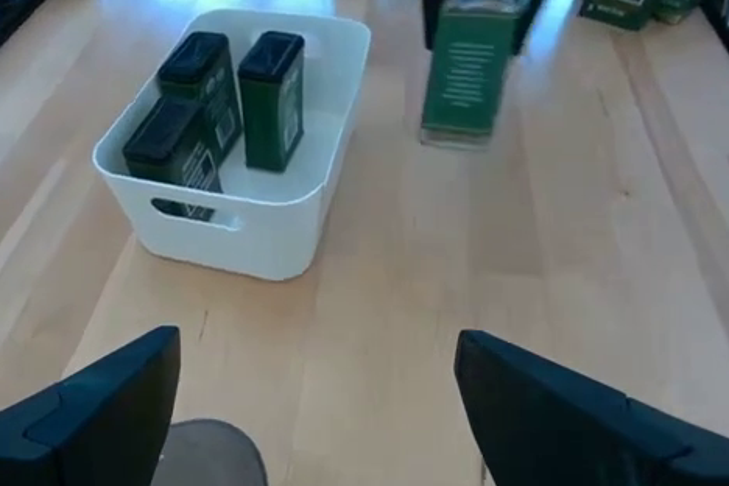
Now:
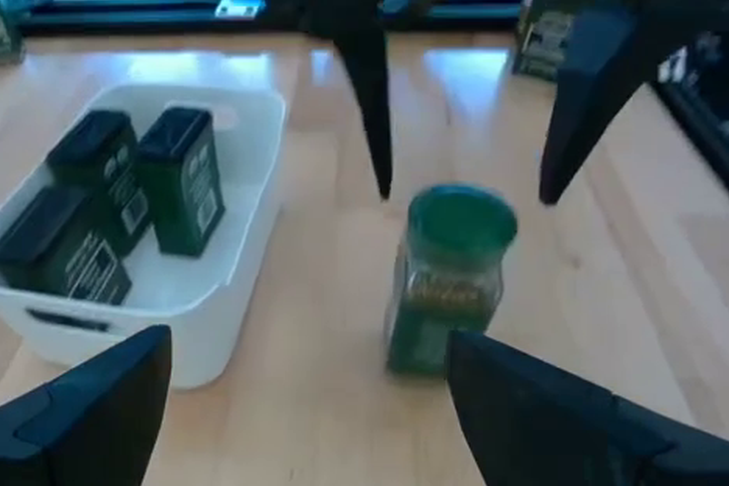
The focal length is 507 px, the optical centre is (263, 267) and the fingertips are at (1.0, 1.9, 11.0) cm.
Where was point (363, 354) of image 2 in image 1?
[432, 261]
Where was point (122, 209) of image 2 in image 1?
[216, 125]
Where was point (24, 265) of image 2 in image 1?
[153, 160]
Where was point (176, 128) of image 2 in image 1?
[275, 50]
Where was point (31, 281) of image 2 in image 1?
[158, 174]
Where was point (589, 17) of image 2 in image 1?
out of view
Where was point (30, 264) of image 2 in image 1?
[160, 159]
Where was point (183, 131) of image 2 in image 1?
[281, 53]
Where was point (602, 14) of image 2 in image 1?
out of view
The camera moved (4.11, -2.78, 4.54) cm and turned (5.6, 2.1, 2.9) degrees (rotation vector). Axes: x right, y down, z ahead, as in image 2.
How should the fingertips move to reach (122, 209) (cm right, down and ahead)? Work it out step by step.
Match in image 1: (216, 125)
Lens distortion: small
Without the rotation = (216, 125) rotated by (-5.6, -2.1, -2.9) degrees = (193, 180)
Disparity in x = 193 - 122 = 71 px
Pixels from centre = 193 - 263 = -70 px
Depth = (focal length * move right - pixels from centre * move ahead) / disparity = (507 * 4.11 - (-70) * 4.54) / 71 = (2083.77 - (-317.8)) / 71 = 2401.57 / 71 = 33.8 cm
Right of the camera = (x - centre x) * depth / focal length = (122 - 263) * 33.8 / 507 = -9.4 cm
Down from the camera = (y - centre y) * depth / focal length = (209 - 267) * 33.8 / 507 = -3.9 cm
Offset = (right, down, depth) - fingertips = (-9.4, -3.9, 33.8) - (1.0, 1.9, 11.0) = (-10.4, -5.8, 22.8) cm
Between the fingers? no
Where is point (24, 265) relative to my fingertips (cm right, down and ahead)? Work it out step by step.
Match in image 1: (153, 160)
Lens distortion: small
Without the rotation = (153, 160) rotated by (-5.6, -2.1, -2.9) degrees = (131, 216)
Disparity in x = 131 - 24 = 107 px
Pixels from centre = 131 - 263 = -132 px
Depth = (focal length * move right - pixels from centre * move ahead) / disparity = (507 * 4.11 - (-132) * 4.54) / 107 = (2083.77 - (-599.28)) / 107 = 2683.05 / 107 = 25.1 cm
Right of the camera = (x - centre x) * depth / focal length = (24 - 263) * 25.1 / 507 = -11.8 cm
Down from the camera = (y - centre y) * depth / focal length = (265 - 267) * 25.1 / 507 = -0.1 cm
Offset = (right, down, depth) - fingertips = (-11.8, -0.1, 25.1) - (1.0, 1.9, 11.0) = (-12.8, -2.0, 14.1) cm
Between the fingers? no
